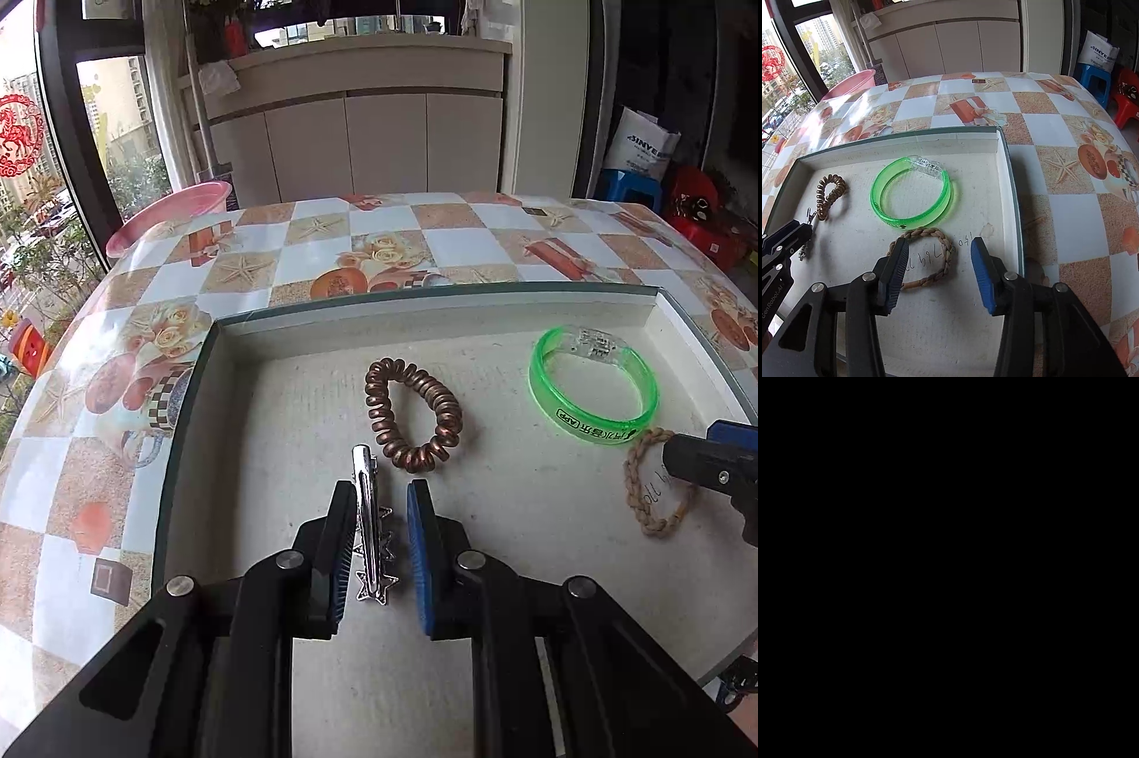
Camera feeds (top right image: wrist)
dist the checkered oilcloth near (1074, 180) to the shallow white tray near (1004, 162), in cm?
8.7 centimetres

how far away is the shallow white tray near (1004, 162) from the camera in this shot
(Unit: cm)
14.4 centimetres

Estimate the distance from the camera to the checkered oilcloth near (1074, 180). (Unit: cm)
15.6 centimetres

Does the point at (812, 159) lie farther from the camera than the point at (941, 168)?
yep

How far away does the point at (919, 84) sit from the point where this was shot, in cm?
31.7 centimetres

